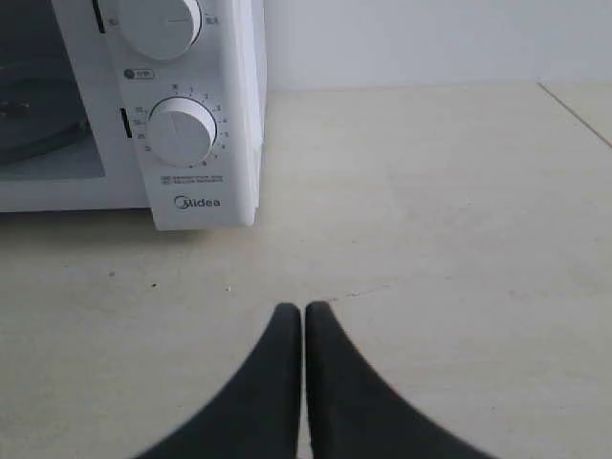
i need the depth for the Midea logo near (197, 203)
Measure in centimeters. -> 37.3cm
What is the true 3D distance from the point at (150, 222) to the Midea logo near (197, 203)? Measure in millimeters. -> 88mm
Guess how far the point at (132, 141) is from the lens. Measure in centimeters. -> 37.0cm
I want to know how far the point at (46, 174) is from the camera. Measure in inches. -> 16.0in
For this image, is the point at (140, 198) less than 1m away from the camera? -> yes
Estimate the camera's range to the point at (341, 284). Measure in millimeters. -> 368mm
